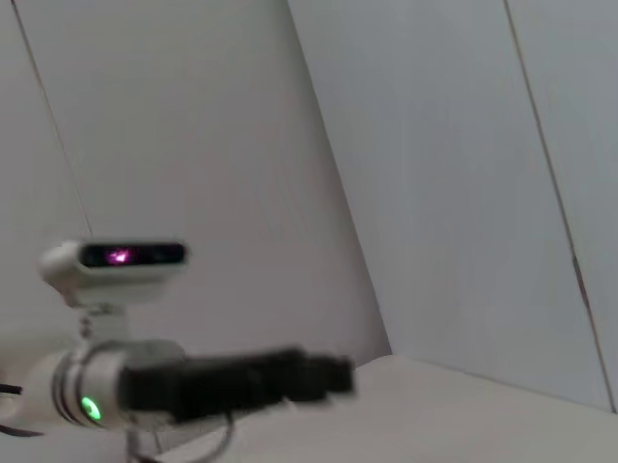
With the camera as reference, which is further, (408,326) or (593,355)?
(408,326)

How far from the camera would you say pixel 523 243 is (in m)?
0.622

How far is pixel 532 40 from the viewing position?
0.541 metres

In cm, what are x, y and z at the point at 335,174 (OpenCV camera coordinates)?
(3.1, -9.1, 89.7)

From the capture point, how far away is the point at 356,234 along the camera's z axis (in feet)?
2.975

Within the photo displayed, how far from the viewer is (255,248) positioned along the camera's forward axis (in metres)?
0.852

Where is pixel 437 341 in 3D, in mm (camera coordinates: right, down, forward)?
(167, 149, 802)

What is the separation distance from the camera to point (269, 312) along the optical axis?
861 mm

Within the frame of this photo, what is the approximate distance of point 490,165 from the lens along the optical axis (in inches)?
24.75

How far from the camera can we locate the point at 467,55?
61.3 centimetres

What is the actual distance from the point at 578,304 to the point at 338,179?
41.6 centimetres

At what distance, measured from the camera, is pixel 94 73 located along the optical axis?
77.4cm

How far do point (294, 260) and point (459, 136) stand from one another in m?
0.327

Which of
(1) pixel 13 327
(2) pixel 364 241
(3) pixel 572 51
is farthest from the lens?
(2) pixel 364 241

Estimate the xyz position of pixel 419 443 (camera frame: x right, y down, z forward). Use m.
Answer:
(0.114, 0.230, 0.643)

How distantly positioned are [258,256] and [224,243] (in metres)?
0.053

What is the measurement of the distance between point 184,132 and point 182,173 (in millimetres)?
57

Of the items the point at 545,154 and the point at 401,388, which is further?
the point at 401,388

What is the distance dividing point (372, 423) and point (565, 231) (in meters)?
0.325

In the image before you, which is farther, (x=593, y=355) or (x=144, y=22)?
(x=144, y=22)

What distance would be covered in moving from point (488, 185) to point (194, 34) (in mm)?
459

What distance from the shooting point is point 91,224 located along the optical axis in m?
0.772

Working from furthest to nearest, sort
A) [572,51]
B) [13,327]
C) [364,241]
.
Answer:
[364,241], [13,327], [572,51]
